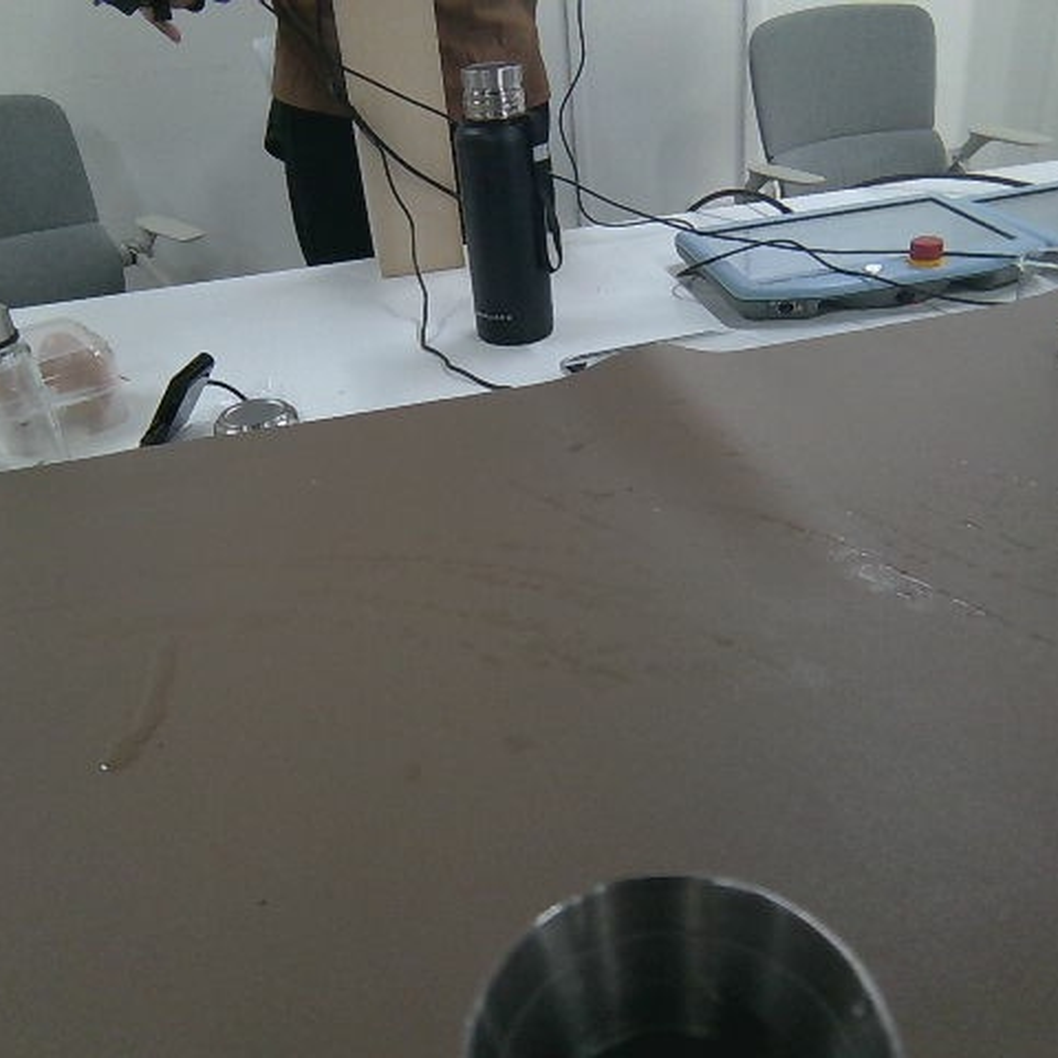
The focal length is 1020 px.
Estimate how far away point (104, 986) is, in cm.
25.7
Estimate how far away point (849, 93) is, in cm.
206.4
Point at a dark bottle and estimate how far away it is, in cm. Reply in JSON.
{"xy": [497, 175], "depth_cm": 83.6}
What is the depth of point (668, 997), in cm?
13.5
